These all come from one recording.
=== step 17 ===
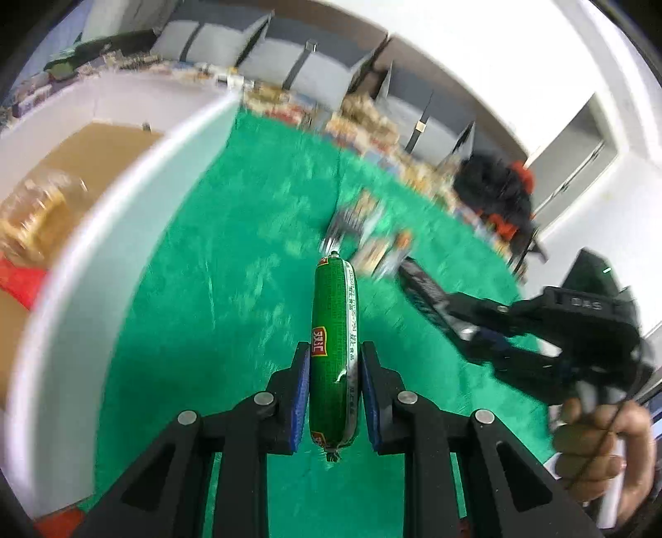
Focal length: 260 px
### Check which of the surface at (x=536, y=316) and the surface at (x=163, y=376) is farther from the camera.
The surface at (x=163, y=376).

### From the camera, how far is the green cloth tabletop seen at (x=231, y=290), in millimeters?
241 millimetres.

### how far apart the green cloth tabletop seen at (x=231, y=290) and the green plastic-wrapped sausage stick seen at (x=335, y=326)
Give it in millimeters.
166 millimetres.

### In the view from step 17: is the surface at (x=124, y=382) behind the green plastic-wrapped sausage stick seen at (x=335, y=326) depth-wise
Yes.

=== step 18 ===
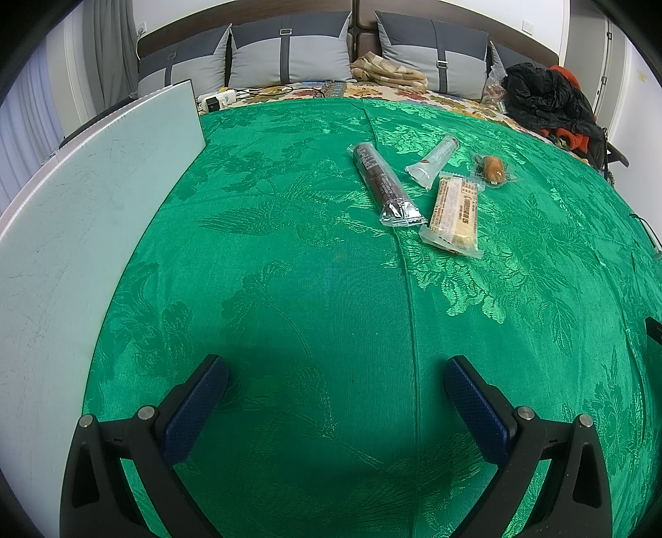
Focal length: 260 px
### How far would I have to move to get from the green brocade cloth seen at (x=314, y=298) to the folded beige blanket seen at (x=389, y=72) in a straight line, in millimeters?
1132 millimetres.

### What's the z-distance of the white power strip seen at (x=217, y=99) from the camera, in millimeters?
652 millimetres.

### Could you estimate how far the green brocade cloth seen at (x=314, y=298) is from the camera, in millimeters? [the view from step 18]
139 millimetres.

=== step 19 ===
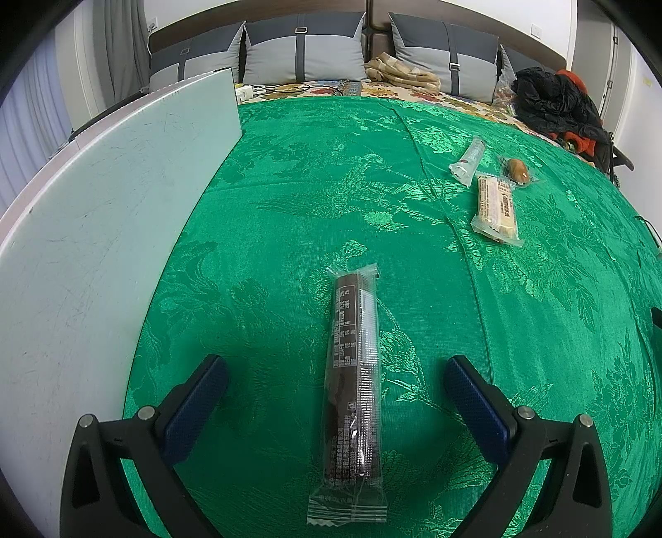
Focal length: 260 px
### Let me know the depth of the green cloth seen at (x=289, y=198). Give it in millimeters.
194 millimetres.

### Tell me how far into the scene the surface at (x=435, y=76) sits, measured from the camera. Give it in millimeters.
761 millimetres.

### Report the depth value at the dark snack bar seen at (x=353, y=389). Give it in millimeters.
96 millimetres.

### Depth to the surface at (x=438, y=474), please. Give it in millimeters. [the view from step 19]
84 millimetres.

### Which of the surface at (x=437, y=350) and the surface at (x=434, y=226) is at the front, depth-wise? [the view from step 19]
The surface at (x=437, y=350).

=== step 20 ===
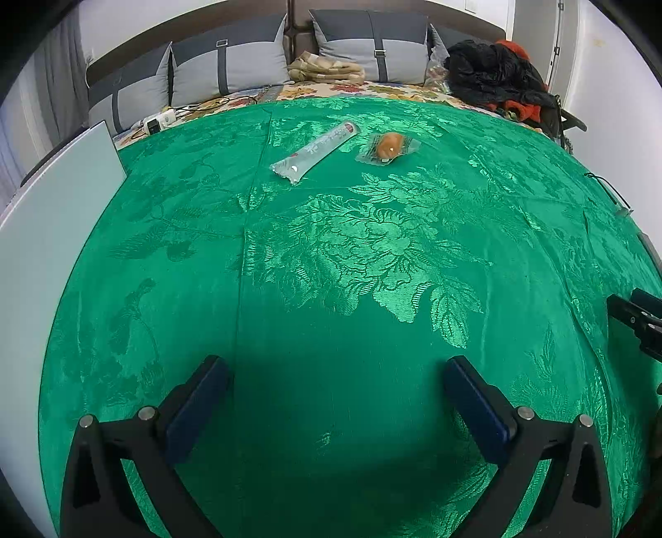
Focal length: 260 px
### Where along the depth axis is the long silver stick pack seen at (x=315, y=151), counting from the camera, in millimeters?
216 millimetres.

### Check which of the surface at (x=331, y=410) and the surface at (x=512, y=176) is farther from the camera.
The surface at (x=512, y=176).

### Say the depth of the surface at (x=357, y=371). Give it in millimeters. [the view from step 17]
105 millimetres.

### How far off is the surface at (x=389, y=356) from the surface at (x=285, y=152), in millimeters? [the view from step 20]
230 millimetres.

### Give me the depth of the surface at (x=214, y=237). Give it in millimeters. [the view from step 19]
170 millimetres.

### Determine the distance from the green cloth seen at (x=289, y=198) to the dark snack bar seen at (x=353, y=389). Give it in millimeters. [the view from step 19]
154 millimetres.

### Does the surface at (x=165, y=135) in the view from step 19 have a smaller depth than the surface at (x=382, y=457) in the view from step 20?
No.

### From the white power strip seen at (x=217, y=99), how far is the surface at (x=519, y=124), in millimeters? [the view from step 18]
1247 millimetres.

